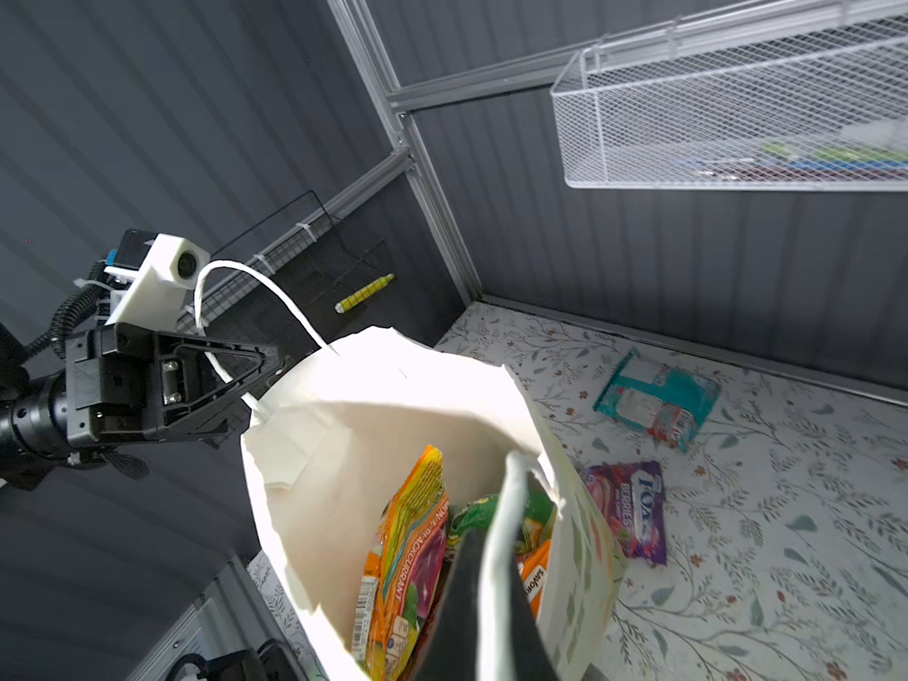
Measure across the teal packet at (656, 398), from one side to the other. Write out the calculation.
Actual size ≈ 12.0 cm
Edges: (641, 430), (673, 366)
Size in pixels = √((673 - 641)² + (430 - 366)²) = 72 px
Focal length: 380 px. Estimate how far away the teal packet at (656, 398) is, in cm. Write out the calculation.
Depth = focal length · actual size / size in pixels = 380 · 12.0 / 72 = 63.3 cm
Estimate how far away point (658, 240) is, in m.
0.62
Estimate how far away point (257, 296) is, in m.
0.65
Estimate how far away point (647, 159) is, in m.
0.41
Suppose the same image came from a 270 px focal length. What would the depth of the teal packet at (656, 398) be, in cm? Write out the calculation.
Depth = focal length · actual size / size in pixels = 270 · 12.0 / 72 = 45.0 cm
